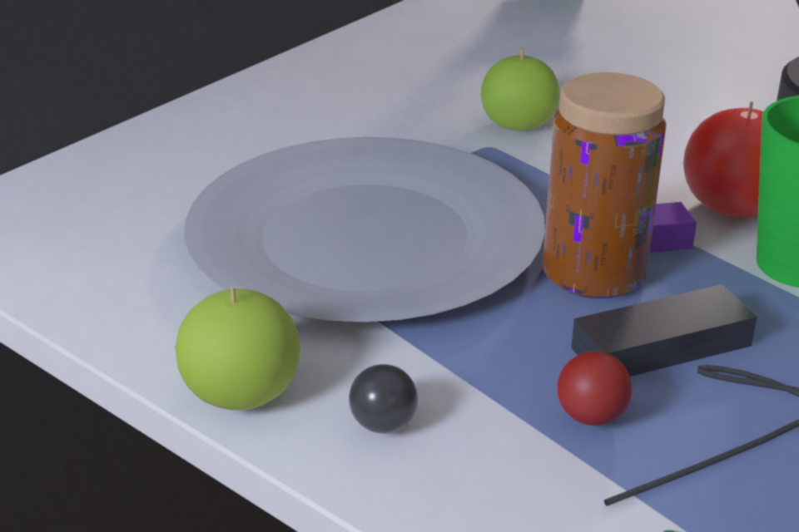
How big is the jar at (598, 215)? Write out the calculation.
Actual span ≈ 14.8 cm
Edge pixels: (588, 298), (616, 73)
Span in pixels = √((616 - 588)² + (298 - 73)²) = 227 px
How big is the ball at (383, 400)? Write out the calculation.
Actual span ≈ 3.9 cm
Edge pixels: (383, 364), (383, 433)
Span in pixels = 433 - 364 = 69 px
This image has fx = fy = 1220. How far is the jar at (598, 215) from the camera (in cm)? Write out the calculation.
Depth = focal length · actual span / span in pixels = 1220 · 14.8 / 227 = 79.5 cm
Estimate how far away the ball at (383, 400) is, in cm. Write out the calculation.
Depth = focal length · actual span / span in pixels = 1220 · 3.9 / 69 = 69.0 cm
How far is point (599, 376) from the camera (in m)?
0.682
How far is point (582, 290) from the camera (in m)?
0.808
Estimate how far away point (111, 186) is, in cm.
94.7
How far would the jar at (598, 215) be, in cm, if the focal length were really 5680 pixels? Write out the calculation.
Depth = focal length · actual span / span in pixels = 5680 · 14.8 / 227 = 370.3 cm
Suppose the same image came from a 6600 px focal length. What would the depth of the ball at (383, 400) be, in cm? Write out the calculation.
Depth = focal length · actual span / span in pixels = 6600 · 3.9 / 69 = 373.0 cm
